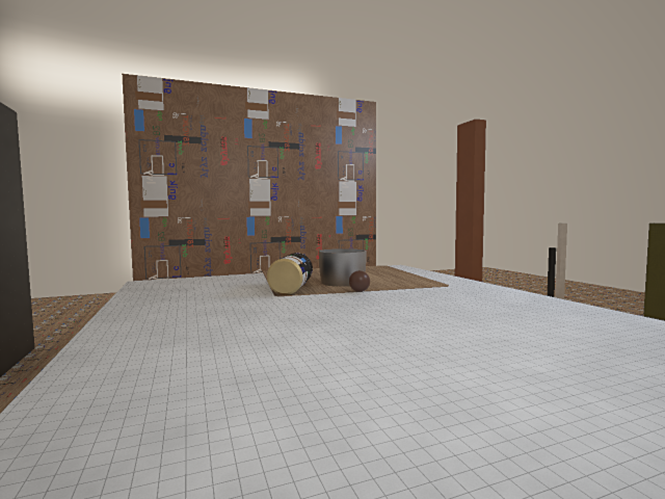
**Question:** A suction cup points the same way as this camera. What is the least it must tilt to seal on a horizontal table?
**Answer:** 85 deg

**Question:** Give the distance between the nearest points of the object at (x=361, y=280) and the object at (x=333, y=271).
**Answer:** 36 mm

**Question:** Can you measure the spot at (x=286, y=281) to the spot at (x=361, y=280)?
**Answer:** 134 mm

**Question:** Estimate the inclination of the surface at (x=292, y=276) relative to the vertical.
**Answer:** 0 deg

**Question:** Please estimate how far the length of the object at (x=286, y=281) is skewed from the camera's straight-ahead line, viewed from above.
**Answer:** 6 deg

